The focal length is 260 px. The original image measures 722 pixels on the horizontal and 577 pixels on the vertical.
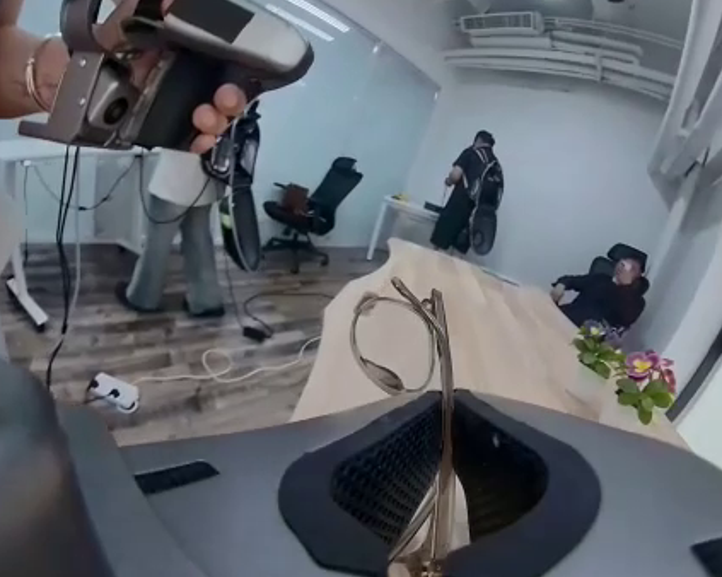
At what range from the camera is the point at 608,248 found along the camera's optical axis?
5.362 ft

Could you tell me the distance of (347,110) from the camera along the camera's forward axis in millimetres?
2472

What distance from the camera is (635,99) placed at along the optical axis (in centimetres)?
114.9

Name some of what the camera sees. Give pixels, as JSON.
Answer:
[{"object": "glasses", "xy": [398, 326]}]

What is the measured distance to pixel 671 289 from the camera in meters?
0.98

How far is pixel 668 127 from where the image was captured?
647 mm

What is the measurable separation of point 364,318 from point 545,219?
2535mm

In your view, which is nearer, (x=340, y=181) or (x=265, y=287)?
(x=265, y=287)

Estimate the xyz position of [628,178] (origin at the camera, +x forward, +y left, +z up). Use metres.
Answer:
(1.388, -2.366, 1.014)

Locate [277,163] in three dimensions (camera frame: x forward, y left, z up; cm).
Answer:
(240.8, 85.6, 117.5)

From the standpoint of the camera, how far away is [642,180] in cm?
128.7

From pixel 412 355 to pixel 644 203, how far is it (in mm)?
2678

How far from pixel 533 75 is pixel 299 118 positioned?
2.63 metres

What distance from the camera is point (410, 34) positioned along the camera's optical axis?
2.15 meters

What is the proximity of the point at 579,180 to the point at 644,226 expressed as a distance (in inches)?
30.95

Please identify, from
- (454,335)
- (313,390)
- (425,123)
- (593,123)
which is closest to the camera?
(313,390)

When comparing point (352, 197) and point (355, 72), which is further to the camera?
point (352, 197)

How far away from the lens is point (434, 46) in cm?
234.0
